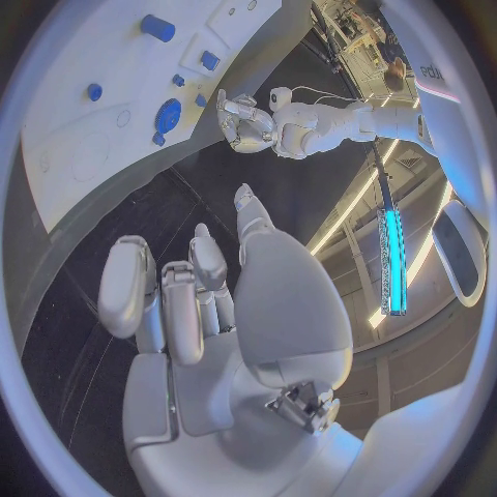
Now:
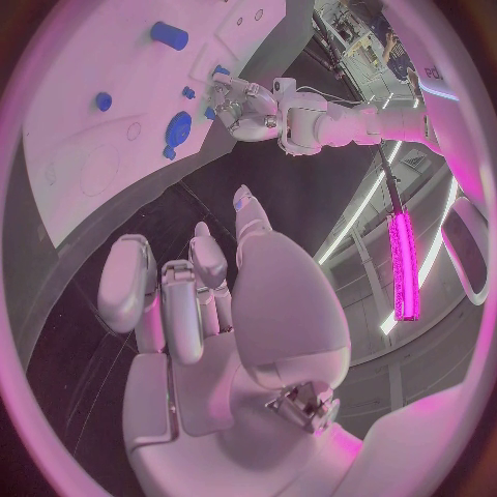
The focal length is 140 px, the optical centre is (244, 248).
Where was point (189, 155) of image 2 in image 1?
[180, 142]
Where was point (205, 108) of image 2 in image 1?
[196, 95]
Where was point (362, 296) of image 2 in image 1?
[352, 290]
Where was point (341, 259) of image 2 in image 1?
[332, 252]
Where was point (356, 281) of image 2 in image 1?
[346, 274]
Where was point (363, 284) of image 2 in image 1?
[354, 277]
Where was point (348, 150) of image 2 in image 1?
[342, 145]
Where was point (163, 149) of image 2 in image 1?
[152, 136]
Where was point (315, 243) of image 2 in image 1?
[306, 235]
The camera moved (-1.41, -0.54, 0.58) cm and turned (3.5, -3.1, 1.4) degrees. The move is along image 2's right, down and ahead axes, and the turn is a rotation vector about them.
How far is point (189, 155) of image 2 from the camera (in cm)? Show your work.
Same point in image 1: (180, 142)
Lens distortion: too large to triangulate
Estimated depth: about 35.3 cm
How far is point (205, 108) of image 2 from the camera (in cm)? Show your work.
Same point in image 1: (196, 95)
Lens distortion: too large to triangulate
Estimated depth: about 24.7 cm
